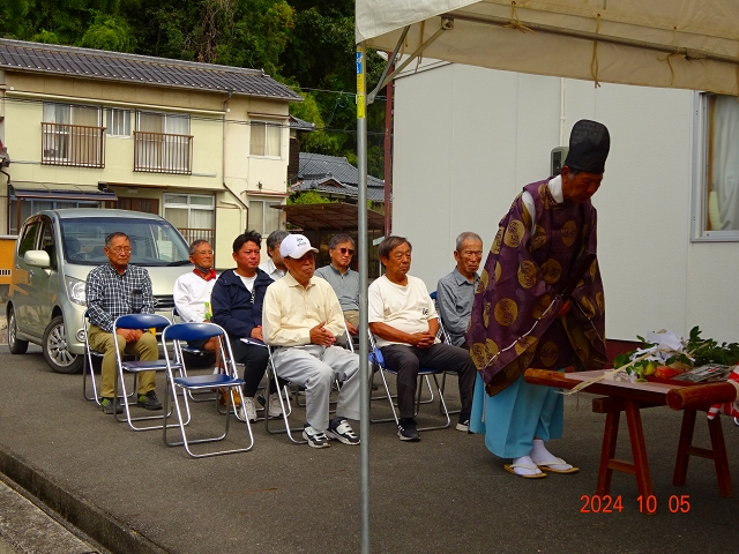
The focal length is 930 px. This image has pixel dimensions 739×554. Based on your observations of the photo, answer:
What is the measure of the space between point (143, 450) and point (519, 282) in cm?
292

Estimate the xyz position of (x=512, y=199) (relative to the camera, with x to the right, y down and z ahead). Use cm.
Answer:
(156, -85, 1012)

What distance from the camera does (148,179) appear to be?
1219 inches

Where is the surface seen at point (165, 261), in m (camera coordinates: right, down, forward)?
(-2.43, -0.19, 11.05)

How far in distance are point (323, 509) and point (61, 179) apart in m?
26.7

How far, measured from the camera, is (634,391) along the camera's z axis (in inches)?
173

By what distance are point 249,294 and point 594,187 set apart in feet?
12.0

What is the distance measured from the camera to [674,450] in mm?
6180

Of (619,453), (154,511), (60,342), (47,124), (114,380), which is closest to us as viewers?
(154,511)

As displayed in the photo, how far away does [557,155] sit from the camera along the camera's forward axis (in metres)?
9.50

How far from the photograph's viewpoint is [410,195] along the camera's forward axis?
1191cm

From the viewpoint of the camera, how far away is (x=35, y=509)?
529 centimetres

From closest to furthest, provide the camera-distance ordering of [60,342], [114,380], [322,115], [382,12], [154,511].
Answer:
[382,12] < [154,511] < [114,380] < [60,342] < [322,115]

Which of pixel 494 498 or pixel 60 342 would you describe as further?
pixel 60 342

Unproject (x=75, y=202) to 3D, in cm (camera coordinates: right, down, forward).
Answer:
(-919, -233, 2898)

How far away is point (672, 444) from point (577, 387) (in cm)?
229

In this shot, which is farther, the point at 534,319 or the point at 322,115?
the point at 322,115

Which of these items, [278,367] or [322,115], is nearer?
[278,367]

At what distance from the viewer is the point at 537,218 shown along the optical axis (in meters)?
5.23

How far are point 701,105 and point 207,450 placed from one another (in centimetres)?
523

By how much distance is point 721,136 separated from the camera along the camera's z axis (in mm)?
8188

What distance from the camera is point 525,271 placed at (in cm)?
526

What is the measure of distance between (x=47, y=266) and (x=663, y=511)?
25.5 feet
